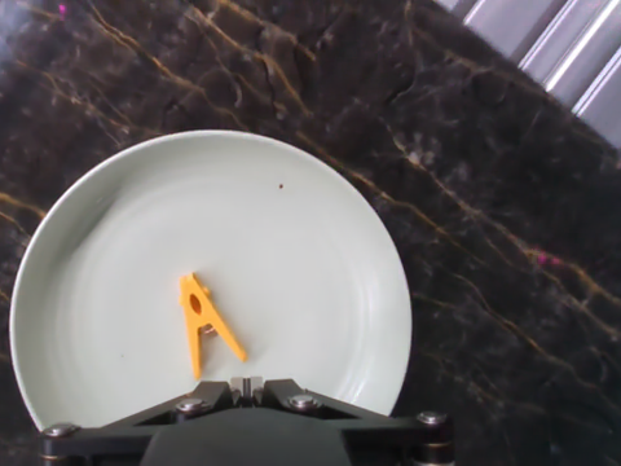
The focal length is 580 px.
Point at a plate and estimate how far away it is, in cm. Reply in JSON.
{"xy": [217, 205], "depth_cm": 30.7}
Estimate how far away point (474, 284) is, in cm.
32.4
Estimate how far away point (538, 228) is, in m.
0.322
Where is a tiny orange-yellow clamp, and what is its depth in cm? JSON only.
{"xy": [194, 298], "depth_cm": 30.8}
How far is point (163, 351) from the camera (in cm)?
31.5
